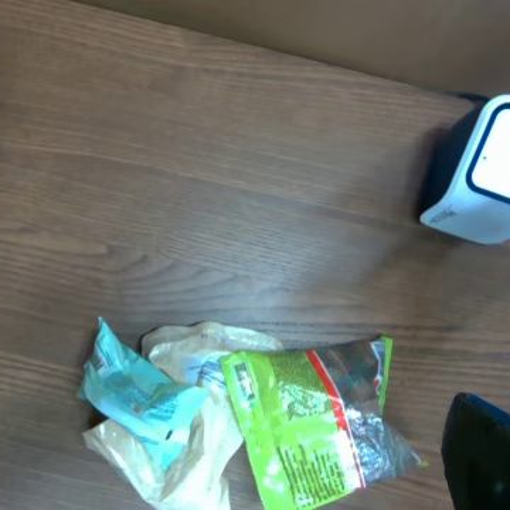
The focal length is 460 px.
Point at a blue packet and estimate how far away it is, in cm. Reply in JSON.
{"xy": [153, 404], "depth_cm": 36.9}
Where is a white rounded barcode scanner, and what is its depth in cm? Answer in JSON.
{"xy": [502, 149], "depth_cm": 42.3}
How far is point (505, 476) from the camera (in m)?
0.072
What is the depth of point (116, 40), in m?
0.495
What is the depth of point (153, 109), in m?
0.486
